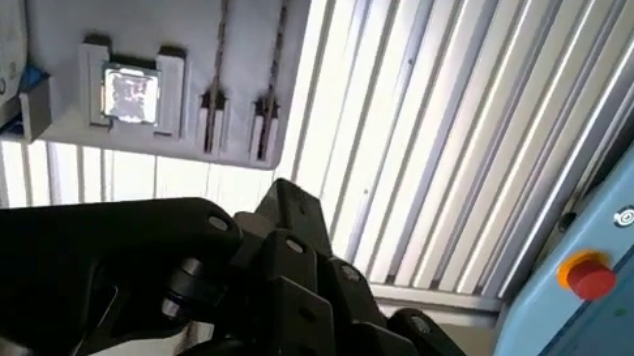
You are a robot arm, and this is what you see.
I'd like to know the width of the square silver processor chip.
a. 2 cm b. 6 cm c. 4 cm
c
